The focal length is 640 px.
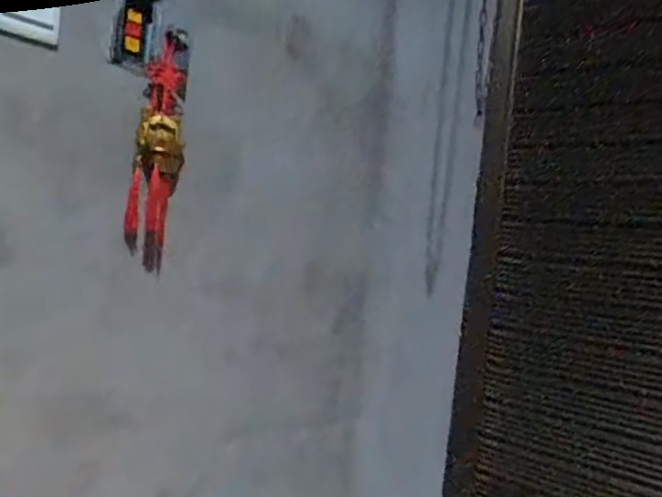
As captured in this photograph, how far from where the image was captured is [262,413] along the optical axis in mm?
1222

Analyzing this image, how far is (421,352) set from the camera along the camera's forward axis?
1.389 metres

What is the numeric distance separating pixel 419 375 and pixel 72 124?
2.829 feet

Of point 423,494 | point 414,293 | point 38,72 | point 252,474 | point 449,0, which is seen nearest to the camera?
point 38,72

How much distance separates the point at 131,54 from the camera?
966mm

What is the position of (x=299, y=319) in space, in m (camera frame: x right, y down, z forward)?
(-0.061, 0.137, 1.239)

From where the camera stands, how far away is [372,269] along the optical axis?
4.547ft

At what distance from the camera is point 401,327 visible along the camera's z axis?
4.535 feet

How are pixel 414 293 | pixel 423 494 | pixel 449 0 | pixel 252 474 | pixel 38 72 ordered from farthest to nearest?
pixel 423 494 > pixel 414 293 > pixel 252 474 > pixel 449 0 > pixel 38 72

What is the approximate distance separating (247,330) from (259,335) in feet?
0.084

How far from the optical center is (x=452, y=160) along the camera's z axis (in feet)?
4.628

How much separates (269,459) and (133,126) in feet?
2.204

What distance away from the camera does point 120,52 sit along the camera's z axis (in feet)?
3.103

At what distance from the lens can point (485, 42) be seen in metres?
1.056

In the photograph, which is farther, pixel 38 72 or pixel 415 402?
pixel 415 402

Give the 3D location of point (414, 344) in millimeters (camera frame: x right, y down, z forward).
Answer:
(180, 208, 1382)

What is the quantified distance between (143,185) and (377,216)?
0.556 m

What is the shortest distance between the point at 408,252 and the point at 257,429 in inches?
18.73

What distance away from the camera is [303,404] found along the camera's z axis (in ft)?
4.157

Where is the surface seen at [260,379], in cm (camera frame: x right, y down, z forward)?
(-13.5, 25.0, 122.1)

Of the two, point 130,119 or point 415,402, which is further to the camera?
point 415,402

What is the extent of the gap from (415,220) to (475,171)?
16.4 centimetres

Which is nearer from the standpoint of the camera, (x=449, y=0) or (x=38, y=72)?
(x=38, y=72)
